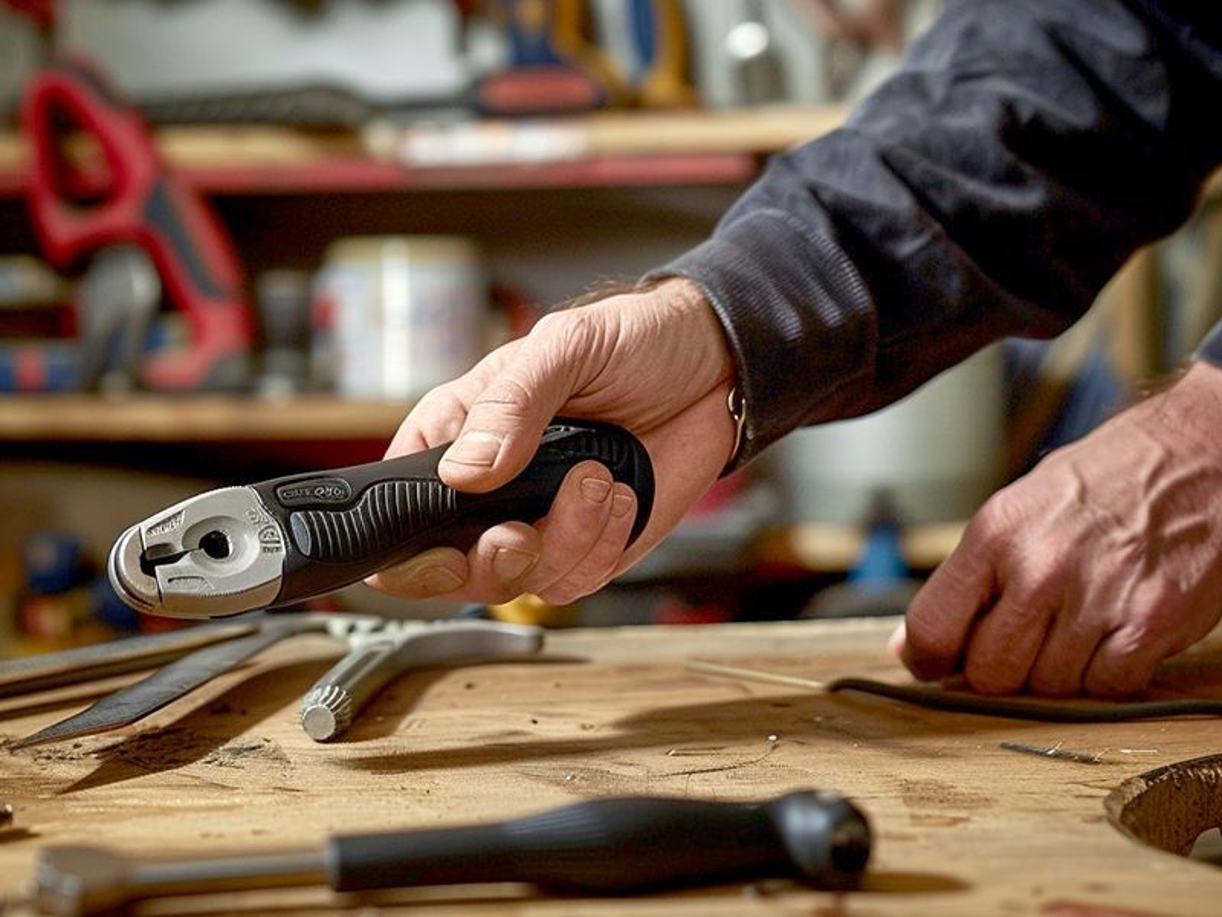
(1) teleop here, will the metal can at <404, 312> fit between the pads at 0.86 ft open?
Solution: Yes.
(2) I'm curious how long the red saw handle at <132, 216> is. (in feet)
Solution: 0.7 ft.
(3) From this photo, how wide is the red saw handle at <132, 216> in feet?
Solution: 0.3 ft.
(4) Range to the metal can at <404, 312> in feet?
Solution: 4.3 ft.
